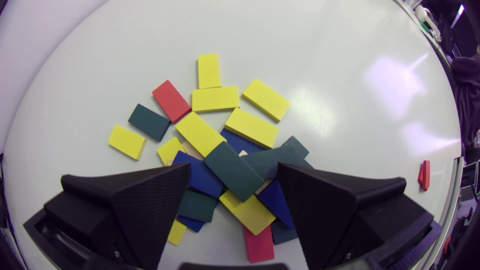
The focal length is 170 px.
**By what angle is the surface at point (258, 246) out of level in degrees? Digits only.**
1

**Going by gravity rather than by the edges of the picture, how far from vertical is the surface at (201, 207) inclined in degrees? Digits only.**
88

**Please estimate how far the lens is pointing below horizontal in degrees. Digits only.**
76

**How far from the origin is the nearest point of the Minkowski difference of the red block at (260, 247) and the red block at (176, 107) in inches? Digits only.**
4.1

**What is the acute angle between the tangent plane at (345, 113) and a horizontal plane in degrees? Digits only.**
0

